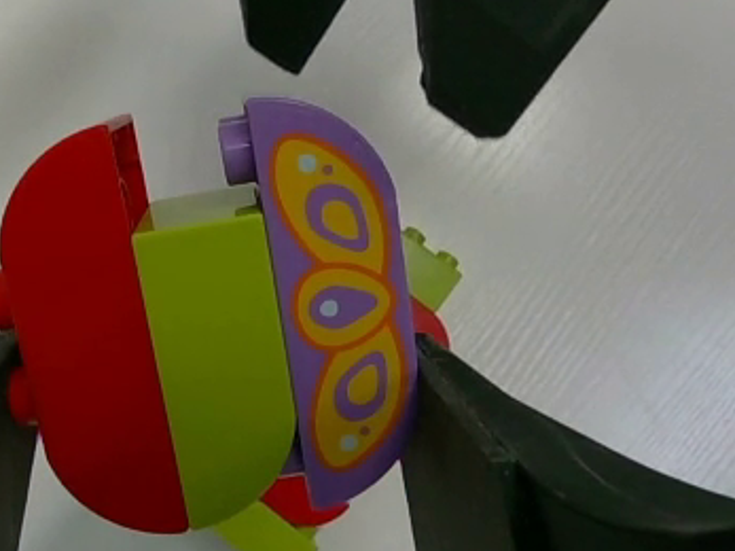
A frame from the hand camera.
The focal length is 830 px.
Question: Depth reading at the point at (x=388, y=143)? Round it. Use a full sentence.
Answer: Judging by eye, the point at (x=388, y=143) is 14 in from the camera.

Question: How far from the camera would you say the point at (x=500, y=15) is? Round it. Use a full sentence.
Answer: From the viewpoint of this photo, the point at (x=500, y=15) is 4 in away.

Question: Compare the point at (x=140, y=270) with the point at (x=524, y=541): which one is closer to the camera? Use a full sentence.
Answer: Comparing the point at (x=140, y=270) and the point at (x=524, y=541), the smaller distance from the camera belongs to the point at (x=524, y=541).

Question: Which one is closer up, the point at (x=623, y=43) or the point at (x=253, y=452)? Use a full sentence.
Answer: When the point at (x=623, y=43) and the point at (x=253, y=452) are compared by distance to the camera, the closer is the point at (x=253, y=452).

